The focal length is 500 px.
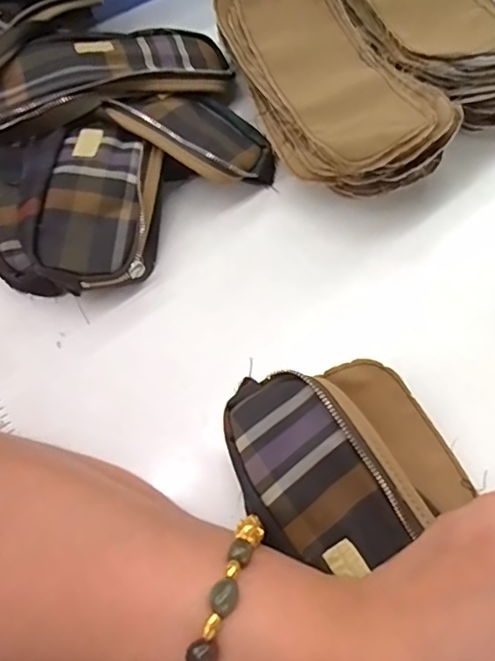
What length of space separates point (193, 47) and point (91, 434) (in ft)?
0.919

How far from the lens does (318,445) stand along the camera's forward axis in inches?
9.52

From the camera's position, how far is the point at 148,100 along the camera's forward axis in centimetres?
33.5

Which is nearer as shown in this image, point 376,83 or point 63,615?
point 63,615

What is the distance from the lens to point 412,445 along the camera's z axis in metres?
0.252

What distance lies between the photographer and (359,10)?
356mm

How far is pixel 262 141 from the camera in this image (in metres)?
0.339

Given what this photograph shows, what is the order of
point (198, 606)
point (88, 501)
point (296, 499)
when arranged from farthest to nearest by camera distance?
1. point (296, 499)
2. point (88, 501)
3. point (198, 606)

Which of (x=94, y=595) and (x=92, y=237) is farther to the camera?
(x=92, y=237)

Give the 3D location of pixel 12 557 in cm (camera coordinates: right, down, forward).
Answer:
(-8.1, 7.8, 19.0)

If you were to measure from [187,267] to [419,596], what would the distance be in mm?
211

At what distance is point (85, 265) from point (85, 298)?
0.025 meters

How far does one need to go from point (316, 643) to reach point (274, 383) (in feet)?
0.370

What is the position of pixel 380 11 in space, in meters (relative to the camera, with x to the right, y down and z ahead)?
(0.096, -0.231, 0.342)

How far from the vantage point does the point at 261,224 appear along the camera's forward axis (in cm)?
32.4

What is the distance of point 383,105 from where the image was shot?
300mm

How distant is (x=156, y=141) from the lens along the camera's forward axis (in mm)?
320

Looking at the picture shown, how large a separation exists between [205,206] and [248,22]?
13.9 centimetres

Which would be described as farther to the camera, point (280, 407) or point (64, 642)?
point (280, 407)

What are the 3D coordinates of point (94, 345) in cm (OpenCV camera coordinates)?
(-8.6, 0.8, 29.7)

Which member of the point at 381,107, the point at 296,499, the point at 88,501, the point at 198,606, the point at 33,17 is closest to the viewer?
the point at 198,606

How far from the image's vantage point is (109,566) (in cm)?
19.0

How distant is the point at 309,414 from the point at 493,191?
20.4 centimetres
